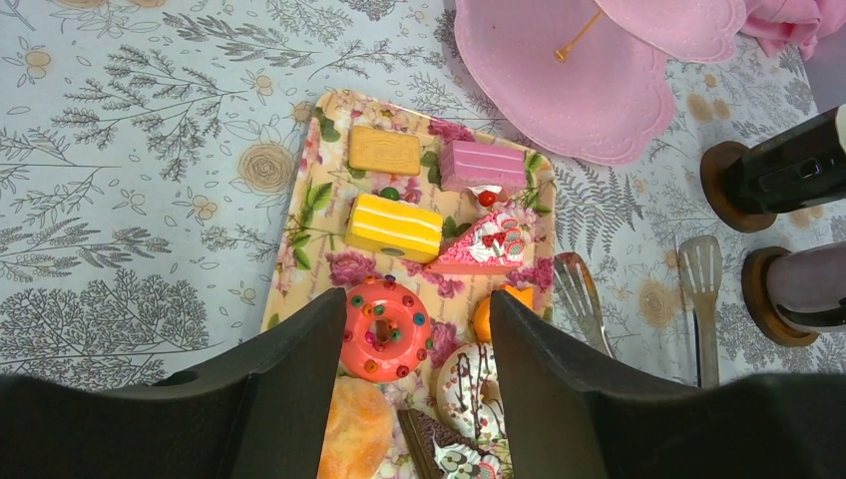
If this photo were rotated 180 degrees, which side of the brown disc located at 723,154 would the pink cake located at 477,165 be on: right or left?
Answer: right
The arm must reach the yellow cake located at 395,229, starting from the brown disc; which direction across the image is that, left or right?
Answer: left
Suppose the image is mirrored top-to-bottom; is the yellow cake located at 395,229 then positioned higher in it than the brown disc?
Answer: yes
Subtracting the camera distance of the yellow cake located at 395,229 from that of the brown disc, is the result positive or negative?
Answer: positive
If your eyes travel down the frame, which of the brown disc or the yellow cake located at 395,229 is the final one they meet?
Answer: the yellow cake
